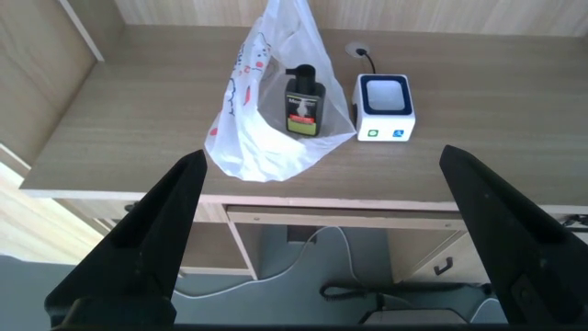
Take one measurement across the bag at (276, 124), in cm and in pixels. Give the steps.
Physical size ≈ 23.7 cm
Opposite edges: (243, 43), (296, 174)
Size in the image = √((296 − 243)² + (174 − 43)²) = 141 px
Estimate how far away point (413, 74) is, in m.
0.66
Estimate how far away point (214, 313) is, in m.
1.04
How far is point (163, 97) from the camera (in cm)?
61.0
